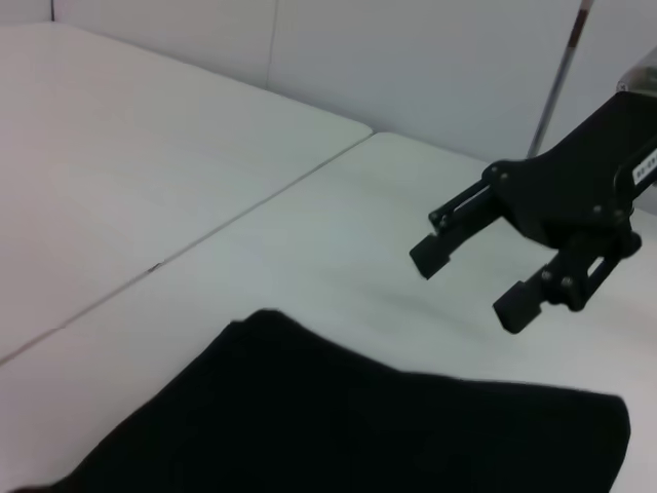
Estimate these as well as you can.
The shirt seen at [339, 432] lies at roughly 35.8 cm from the camera.
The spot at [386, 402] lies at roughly 38.3 cm from the camera.
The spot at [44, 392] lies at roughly 35.2 cm from the camera.
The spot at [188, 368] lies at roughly 38.2 cm from the camera.
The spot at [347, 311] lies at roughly 47.0 cm from the camera.
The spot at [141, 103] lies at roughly 76.5 cm from the camera.
